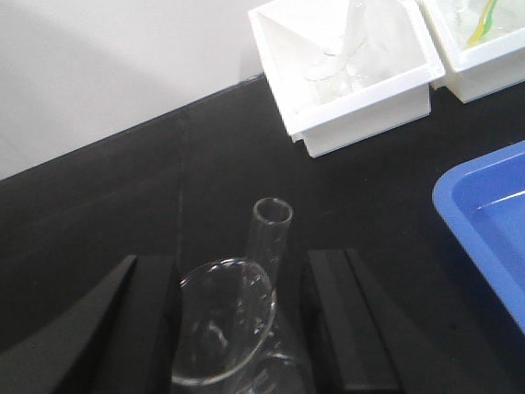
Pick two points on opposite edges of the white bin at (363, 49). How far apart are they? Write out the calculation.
True span ≈ 15.6 cm
Opposite edges: (270, 85), (426, 26)
Apparent span = √((426 - 270)² + (85 - 26)²) = 167 px
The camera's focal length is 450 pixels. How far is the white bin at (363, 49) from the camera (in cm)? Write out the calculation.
Depth = focal length × true span / apparent span = 450 × 15.6 / 167 = 42.0 cm
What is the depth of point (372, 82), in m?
0.498
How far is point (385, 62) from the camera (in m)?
0.495
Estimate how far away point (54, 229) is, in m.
0.603
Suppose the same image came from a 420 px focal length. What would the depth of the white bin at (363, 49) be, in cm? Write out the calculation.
Depth = focal length × true span / apparent span = 420 × 15.6 / 167 = 39.2 cm
